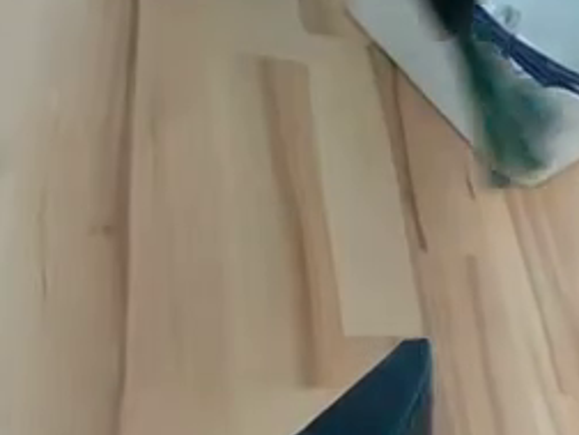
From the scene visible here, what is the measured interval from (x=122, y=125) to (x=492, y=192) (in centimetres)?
20.4

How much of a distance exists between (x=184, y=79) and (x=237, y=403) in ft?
0.594

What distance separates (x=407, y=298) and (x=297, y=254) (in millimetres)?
58

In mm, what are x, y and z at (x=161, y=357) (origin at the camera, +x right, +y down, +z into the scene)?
(-49, 57, 317)

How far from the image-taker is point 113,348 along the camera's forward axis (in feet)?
1.029

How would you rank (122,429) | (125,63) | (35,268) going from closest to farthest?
(122,429) < (35,268) < (125,63)

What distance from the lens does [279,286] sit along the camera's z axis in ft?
1.151

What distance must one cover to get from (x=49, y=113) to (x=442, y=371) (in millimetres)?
219

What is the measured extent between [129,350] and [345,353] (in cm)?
9.1

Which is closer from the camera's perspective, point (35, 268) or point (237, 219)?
point (35, 268)

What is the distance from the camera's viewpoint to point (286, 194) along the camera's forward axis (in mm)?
384

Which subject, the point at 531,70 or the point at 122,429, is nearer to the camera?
the point at 122,429

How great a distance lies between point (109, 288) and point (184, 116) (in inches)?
4.22

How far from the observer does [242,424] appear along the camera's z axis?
30.7 cm

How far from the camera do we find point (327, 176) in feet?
1.309

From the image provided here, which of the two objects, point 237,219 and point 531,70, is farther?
point 531,70

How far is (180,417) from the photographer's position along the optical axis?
0.303 meters

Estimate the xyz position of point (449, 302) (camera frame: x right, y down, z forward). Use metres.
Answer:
(0.082, 0.044, 0.370)

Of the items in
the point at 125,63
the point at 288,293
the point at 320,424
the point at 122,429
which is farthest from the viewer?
the point at 125,63

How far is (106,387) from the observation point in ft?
0.997

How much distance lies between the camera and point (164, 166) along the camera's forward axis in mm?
374

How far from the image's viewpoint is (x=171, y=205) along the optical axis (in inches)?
14.23

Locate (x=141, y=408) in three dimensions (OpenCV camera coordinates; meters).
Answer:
(-0.055, 0.074, 0.302)
